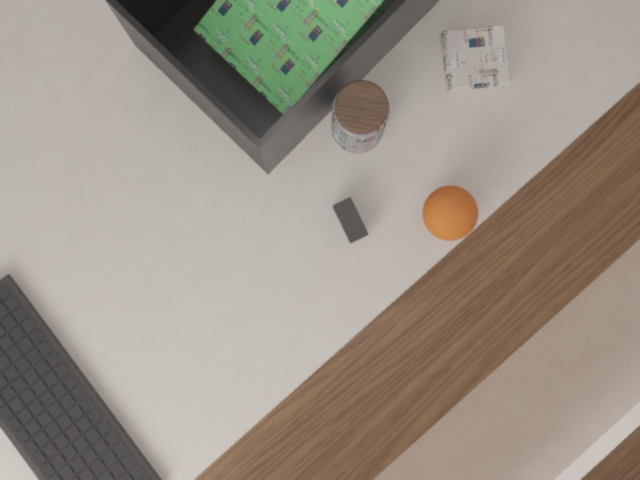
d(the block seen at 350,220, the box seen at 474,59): 1 foot
